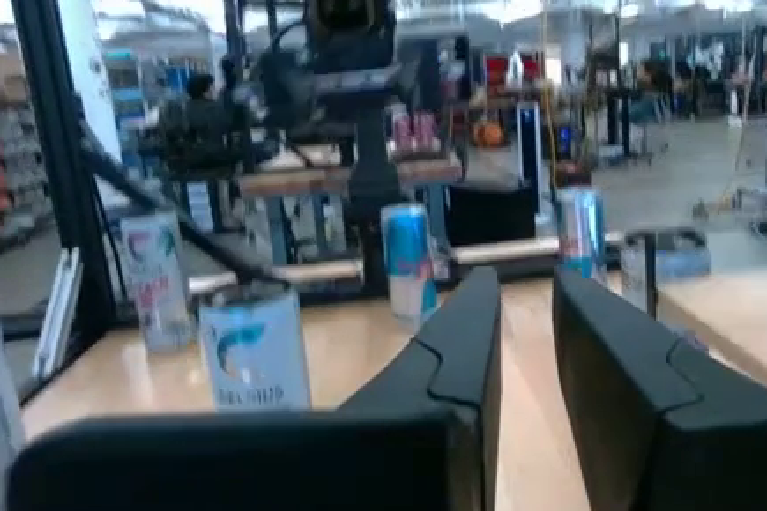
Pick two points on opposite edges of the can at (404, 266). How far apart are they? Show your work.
Actual span ≈ 4.8 cm
Opposite edges: (387, 269), (431, 263)
Span in pixels = √((431 − 387)² + (269 − 263)²) = 44 px
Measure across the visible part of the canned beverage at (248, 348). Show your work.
Actual span ≈ 5.3 cm
Opposite edges: (204, 354), (302, 342)
Span in pixels = √((302 − 204)² + (354 − 342)²) = 99 px
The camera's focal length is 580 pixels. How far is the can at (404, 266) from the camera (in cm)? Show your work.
Distance = focal length × actual span ÷ span in pixels = 580 × 4.8 ÷ 44 = 63.3 cm
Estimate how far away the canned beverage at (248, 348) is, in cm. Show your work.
Distance = focal length × actual span ÷ span in pixels = 580 × 5.3 ÷ 99 = 31.1 cm
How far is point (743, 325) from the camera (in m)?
0.271
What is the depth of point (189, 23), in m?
4.470
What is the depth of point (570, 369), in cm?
9.2
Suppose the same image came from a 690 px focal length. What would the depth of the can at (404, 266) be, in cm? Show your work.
Distance = focal length × actual span ÷ span in pixels = 690 × 4.8 ÷ 44 = 75.3 cm
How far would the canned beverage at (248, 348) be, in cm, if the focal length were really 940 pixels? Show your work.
Distance = focal length × actual span ÷ span in pixels = 940 × 5.3 ÷ 99 = 50.3 cm
